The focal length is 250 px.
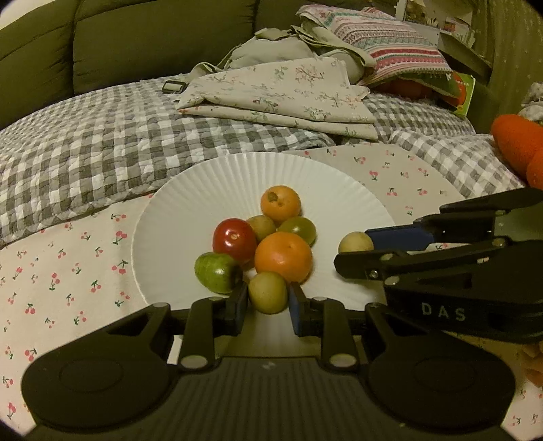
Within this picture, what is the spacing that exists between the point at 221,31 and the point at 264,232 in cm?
68.7

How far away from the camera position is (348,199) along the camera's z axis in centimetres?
23.5

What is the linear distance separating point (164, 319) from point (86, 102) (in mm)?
614

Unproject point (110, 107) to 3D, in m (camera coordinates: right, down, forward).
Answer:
(-0.286, -0.220, 0.353)

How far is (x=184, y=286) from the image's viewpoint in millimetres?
167

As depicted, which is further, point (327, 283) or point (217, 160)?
point (217, 160)

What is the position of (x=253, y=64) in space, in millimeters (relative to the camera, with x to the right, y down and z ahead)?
(-32, -361, 472)

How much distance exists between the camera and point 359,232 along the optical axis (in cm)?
17.5

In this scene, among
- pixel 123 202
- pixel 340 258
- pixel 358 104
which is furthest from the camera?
pixel 358 104

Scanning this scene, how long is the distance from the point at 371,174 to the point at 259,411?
1.042ft

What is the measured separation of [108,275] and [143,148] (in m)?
0.158

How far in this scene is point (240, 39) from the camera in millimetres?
591

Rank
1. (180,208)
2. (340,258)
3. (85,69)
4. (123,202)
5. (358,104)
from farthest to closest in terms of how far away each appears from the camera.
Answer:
(85,69)
(358,104)
(123,202)
(180,208)
(340,258)

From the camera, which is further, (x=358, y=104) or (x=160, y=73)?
(x=160, y=73)

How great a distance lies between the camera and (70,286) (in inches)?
6.95

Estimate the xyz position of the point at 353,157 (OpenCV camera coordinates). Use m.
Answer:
(0.114, -0.095, 0.318)

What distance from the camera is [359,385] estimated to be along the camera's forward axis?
0.048 metres

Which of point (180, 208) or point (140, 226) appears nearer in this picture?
point (140, 226)

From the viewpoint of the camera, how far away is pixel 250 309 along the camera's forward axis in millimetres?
165

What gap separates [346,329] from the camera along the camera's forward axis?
0.077 metres

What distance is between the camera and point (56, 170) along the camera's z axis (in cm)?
22.1

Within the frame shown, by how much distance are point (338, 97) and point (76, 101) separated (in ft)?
2.020

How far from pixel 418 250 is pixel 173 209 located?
19.8cm
